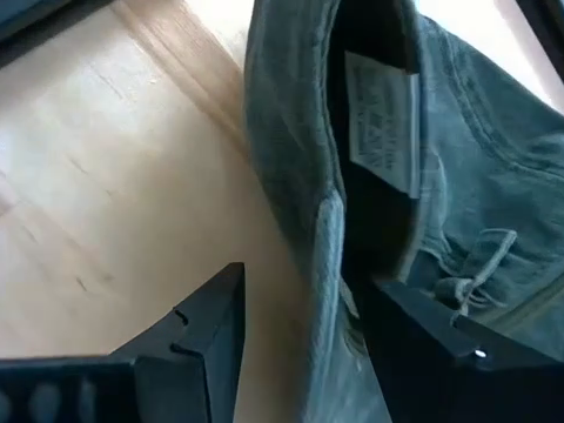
the spot at column 451, row 232 or the spot at column 495, row 34 nearer to camera
The spot at column 451, row 232
Compute the depth of the spot at column 79, row 79 in camera coordinates.
13 cm
How far off is the spot at column 508, row 304 from whoever took this picture?
15 cm
I'd like the distance from the camera to the spot at column 415, row 81.
9 cm
Estimate how far from the lens the spot at column 207, row 196 is.
14 cm
What's the range from the camera to the spot at column 114, row 169?
13 cm
